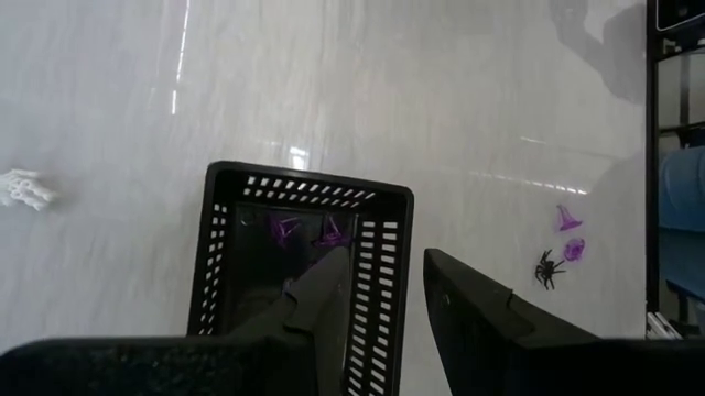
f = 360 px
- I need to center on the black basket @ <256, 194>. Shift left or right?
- Left.
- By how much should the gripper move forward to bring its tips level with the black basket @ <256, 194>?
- Approx. 10.3 centimetres.
